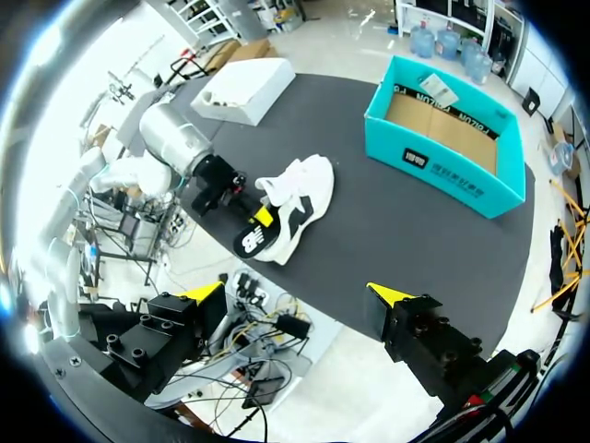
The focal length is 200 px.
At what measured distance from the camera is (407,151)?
0.356 meters

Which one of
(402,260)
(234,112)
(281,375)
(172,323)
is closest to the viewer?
(172,323)

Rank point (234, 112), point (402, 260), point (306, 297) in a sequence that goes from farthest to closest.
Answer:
1. point (234, 112)
2. point (306, 297)
3. point (402, 260)

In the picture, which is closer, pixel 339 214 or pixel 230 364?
pixel 339 214

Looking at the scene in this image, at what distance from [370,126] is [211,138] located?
0.617 meters

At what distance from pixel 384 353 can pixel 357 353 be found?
18.0 centimetres

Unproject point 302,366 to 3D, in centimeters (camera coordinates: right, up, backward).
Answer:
(3.6, -82.7, -85.5)

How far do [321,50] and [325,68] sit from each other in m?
0.512

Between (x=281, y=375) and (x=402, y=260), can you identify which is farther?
(x=281, y=375)

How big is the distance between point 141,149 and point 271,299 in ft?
4.441

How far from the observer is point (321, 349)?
0.974 metres

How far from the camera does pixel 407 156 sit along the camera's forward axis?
0.369m

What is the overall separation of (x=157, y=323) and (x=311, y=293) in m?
0.416

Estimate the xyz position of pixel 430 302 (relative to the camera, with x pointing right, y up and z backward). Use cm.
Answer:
(6.3, -4.0, -7.0)

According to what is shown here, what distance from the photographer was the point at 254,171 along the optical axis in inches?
22.72

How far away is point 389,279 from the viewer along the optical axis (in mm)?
393

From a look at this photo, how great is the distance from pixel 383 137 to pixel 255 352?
4.056 ft

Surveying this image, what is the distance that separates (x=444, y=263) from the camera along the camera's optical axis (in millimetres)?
353

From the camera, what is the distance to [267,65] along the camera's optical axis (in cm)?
57.3

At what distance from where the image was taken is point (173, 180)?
0.393m

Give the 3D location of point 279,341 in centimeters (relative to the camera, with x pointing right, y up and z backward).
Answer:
(-10.2, -76.3, -102.6)

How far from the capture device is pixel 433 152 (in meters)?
0.300

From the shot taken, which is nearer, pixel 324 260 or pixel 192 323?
pixel 192 323
